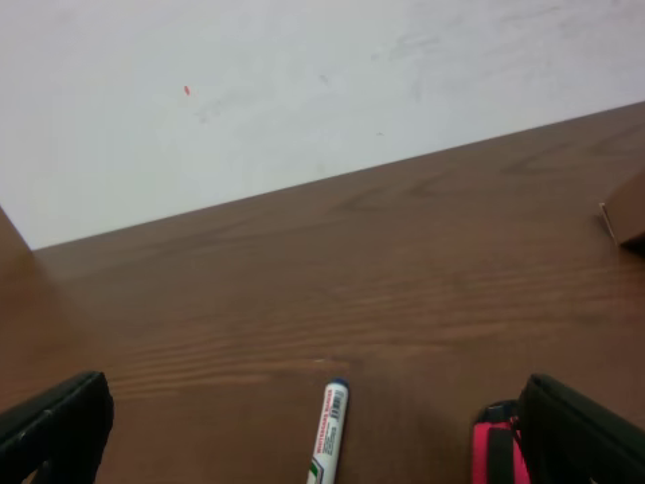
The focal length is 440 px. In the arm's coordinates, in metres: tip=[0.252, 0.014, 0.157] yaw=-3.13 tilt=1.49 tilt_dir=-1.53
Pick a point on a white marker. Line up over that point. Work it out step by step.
White marker: at (328, 441)
Spot straight below the gripper: below the image
Gap right in the image ≈ -0.030 m
Gap up in the image ≈ 0.096 m
Image right, in the arm's axes = (cos(yaw), sin(yaw)) = (cos(-3.13), sin(-3.13)) = (-1.000, -0.012)
Image up, in the arm's axes = (-sin(yaw), cos(yaw)) = (0.012, -1.000)
Move = gap right × image right + gap up × image up = -0.030 × (-1.000, -0.012) + 0.096 × (0.012, -1.000) = (0.031, -0.096) m
Target = tip + move = (0.252, 0.014) + (0.031, -0.096) = (0.283, -0.082) m
Distance to move = √(0.031² + (-0.096)²) = 0.101 m
Lined up before the move (within 0.02 m)? 0.101 ≥ 0.02, so no
